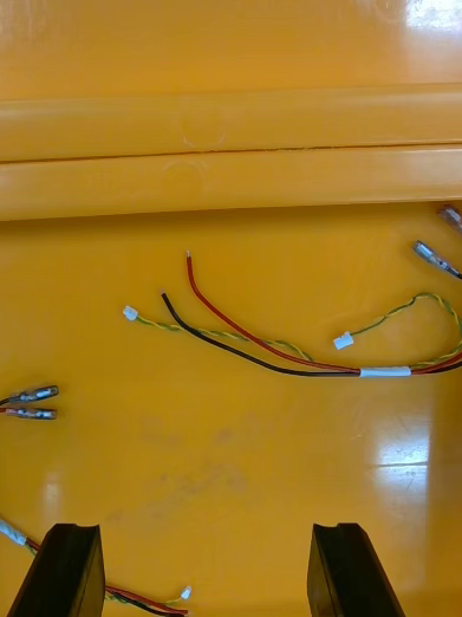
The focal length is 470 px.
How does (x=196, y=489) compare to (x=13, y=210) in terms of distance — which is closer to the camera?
(x=13, y=210)

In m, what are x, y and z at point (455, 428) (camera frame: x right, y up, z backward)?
(0.112, -0.060, -0.236)

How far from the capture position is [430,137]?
0.421 feet

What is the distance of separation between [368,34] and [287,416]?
0.164 m

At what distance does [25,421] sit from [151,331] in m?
0.076

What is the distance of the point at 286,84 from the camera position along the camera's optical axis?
0.587ft

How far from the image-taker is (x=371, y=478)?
0.242 metres

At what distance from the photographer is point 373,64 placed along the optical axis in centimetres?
18.0

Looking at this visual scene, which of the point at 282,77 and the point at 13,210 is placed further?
the point at 282,77

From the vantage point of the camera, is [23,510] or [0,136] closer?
[0,136]

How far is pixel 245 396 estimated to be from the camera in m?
0.221

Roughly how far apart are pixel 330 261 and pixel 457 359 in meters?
0.079

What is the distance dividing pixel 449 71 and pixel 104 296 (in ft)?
0.539

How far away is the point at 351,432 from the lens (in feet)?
0.761

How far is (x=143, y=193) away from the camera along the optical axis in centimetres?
12.6

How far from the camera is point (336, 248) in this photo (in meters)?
0.202

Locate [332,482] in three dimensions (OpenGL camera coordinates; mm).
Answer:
(52, -90, -241)

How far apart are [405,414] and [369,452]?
27 mm

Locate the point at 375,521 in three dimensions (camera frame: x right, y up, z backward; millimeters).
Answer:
(77, -115, -252)

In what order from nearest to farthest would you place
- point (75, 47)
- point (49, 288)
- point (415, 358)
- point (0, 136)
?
point (0, 136) < point (75, 47) < point (49, 288) < point (415, 358)

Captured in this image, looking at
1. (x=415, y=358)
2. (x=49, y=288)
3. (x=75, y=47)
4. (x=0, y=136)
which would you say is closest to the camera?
(x=0, y=136)

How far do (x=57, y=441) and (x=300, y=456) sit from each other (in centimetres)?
12.0

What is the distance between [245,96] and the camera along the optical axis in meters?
0.122
